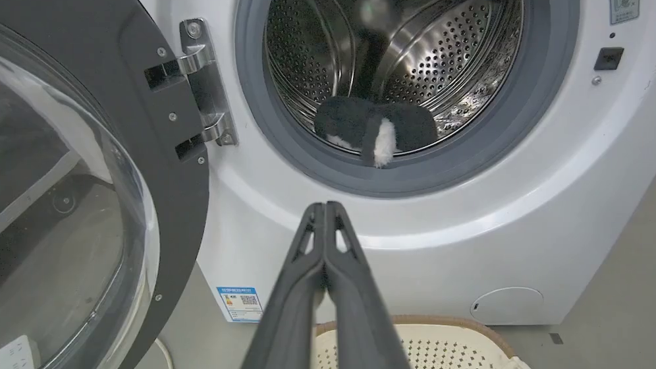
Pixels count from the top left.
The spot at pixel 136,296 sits 25.1 centimetres from the camera.
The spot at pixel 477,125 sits 42.0 centimetres from the camera.
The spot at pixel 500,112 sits 38.5 centimetres from the camera.
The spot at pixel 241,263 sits 50.4 centimetres from the camera.
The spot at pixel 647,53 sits 30.0 centimetres from the camera.
